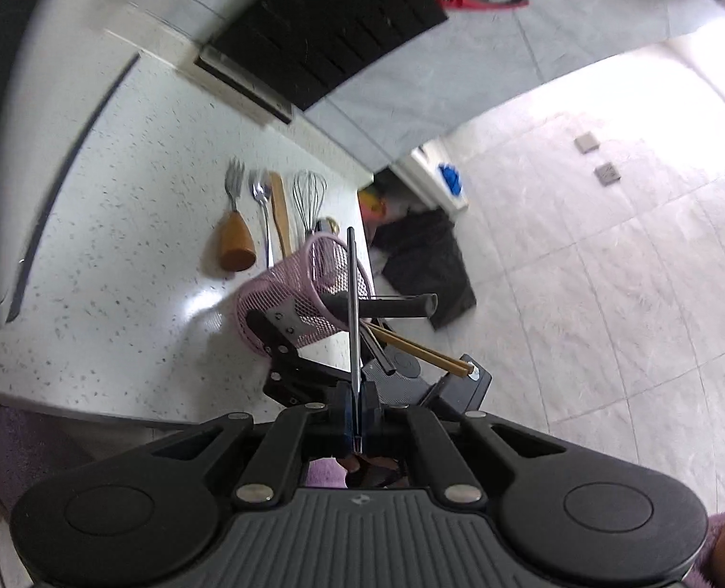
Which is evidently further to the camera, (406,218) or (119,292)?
(406,218)

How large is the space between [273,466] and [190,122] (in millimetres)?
394

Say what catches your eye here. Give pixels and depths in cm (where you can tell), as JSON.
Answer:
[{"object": "thin metal rod-like utensil", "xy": [352, 302]}, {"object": "whisk", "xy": [309, 198], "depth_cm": 48.0}, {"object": "pink mesh holder", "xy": [306, 293]}, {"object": "wooden spatula", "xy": [278, 213], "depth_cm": 40.6}, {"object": "wood-handled fork", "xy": [234, 213], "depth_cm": 32.5}]

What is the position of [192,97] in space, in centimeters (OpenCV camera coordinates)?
(-20.6, -24.1, 34.6)

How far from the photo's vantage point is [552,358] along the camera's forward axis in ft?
3.553

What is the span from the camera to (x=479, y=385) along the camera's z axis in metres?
0.254

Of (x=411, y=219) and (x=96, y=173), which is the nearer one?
(x=96, y=173)

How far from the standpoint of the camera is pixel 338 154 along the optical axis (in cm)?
53.9

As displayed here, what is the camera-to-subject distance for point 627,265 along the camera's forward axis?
3.243ft

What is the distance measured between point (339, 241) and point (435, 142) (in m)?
1.559

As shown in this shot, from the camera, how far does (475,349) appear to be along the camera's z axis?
1.265m

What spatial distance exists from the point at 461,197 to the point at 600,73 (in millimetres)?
1013

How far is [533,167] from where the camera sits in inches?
51.47

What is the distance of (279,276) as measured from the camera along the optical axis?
0.273m

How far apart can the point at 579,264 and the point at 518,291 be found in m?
0.258

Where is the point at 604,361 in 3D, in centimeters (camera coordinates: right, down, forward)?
(81.0, 21.8, 96.7)

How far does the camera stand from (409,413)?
0.099 metres

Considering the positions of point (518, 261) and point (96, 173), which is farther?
point (518, 261)
